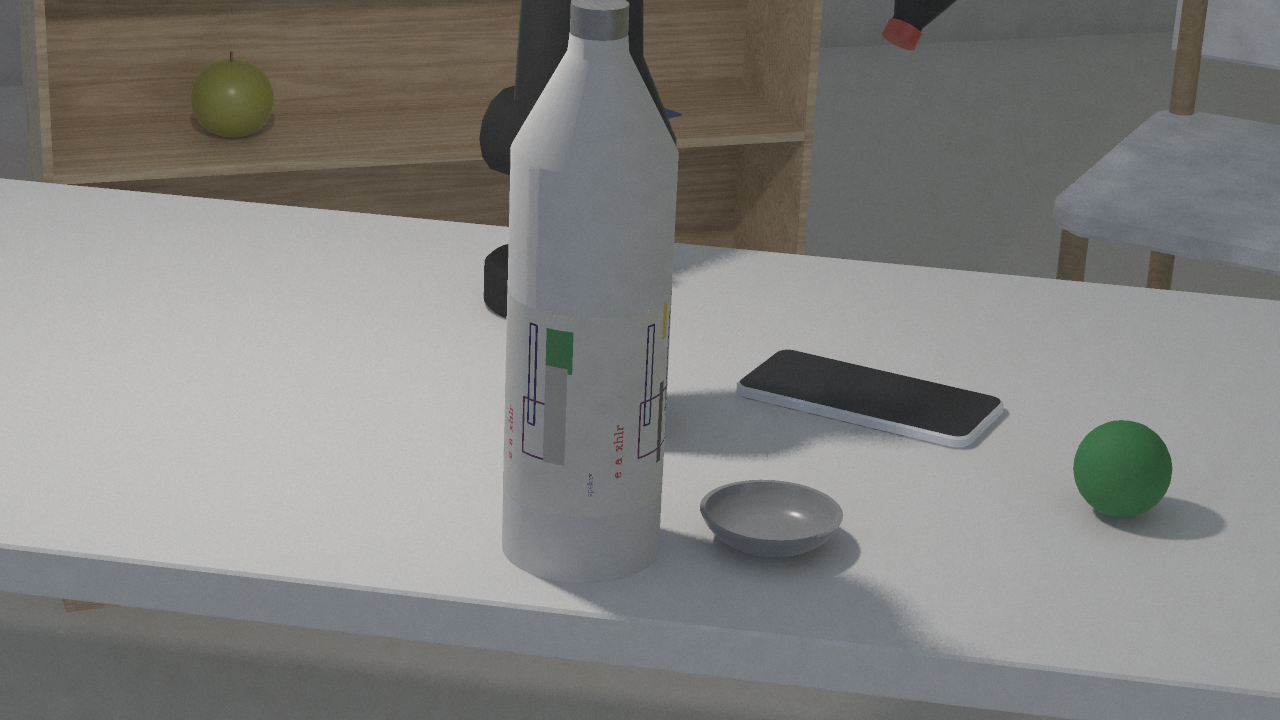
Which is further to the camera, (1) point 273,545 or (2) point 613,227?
(1) point 273,545

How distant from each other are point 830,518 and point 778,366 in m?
0.237

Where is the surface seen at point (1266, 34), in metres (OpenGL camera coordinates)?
(0.689, 0.358, -2.711)

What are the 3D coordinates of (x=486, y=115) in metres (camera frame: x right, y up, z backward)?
(-0.104, 0.166, -1.670)

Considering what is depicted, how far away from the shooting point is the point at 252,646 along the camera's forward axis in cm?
250.0

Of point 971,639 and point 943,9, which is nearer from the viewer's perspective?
point 971,639

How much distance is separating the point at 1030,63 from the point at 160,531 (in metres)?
3.532

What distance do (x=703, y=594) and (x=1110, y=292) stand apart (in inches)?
22.86

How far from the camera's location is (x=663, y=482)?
1.463m

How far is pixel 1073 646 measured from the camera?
129.7 centimetres

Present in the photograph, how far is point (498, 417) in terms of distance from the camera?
1.541 meters

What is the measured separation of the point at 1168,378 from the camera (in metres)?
1.646

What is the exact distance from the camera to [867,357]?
165.8 cm

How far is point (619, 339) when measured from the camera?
128.9 centimetres

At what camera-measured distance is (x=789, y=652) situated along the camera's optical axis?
1.297m

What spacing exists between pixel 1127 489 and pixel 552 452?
342 millimetres

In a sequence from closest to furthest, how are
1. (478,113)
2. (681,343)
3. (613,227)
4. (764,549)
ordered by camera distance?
(613,227) → (764,549) → (681,343) → (478,113)
